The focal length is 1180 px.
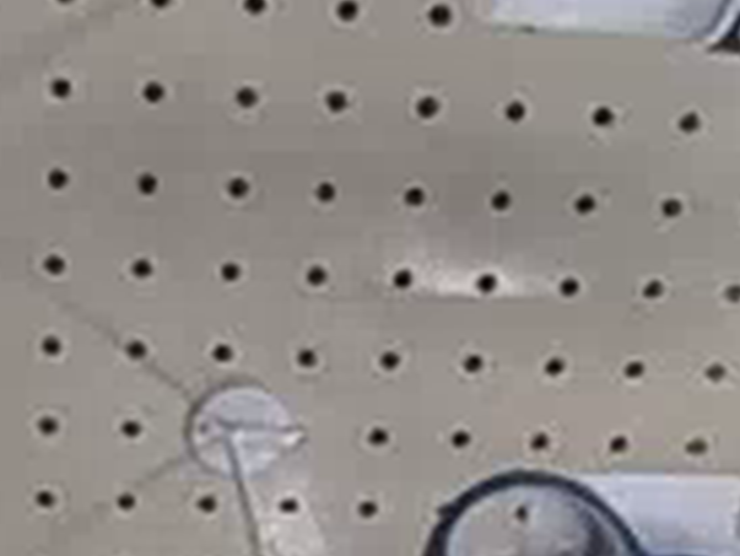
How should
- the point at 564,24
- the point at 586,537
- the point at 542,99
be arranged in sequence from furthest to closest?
the point at 542,99 > the point at 586,537 > the point at 564,24

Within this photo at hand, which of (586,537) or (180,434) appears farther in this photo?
(180,434)

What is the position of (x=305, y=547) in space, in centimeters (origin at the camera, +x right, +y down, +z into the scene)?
(-2.5, 9.8, 42.9)

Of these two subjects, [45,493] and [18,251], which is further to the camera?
[45,493]

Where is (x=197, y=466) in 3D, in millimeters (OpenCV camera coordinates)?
(-61, 66, 408)

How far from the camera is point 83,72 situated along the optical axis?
13.93 inches

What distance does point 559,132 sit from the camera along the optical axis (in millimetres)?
397

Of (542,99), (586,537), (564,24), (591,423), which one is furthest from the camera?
(591,423)

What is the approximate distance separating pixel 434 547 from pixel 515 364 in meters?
0.100

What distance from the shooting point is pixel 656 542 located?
359 mm

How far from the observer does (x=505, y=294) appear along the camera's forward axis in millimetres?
413

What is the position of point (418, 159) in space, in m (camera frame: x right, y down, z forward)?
(0.014, -0.038, 0.389)

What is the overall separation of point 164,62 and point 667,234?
178 millimetres

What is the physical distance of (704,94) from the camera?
404 mm

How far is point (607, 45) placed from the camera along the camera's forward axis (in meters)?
0.391

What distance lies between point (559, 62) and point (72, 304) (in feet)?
0.568

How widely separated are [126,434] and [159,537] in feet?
0.142

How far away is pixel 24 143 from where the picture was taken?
356 millimetres

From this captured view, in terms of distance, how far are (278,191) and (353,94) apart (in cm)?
3.9

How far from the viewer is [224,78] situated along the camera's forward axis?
365mm

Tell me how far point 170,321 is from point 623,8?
18.5cm

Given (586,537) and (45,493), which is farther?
(45,493)

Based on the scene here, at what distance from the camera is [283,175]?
1.247 ft
